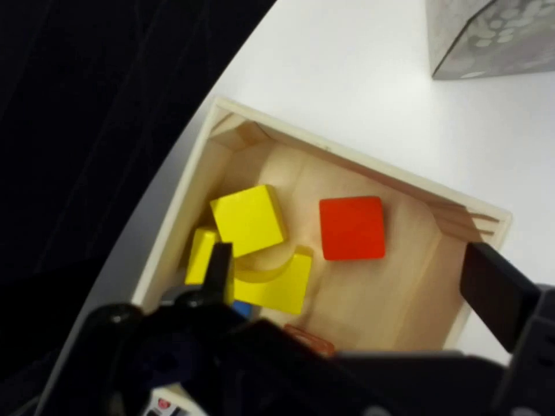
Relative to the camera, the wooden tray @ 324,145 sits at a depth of 17 cm.
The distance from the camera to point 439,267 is 21 cm.
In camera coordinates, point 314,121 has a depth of 23 cm.
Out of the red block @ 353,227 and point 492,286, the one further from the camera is the red block @ 353,227.
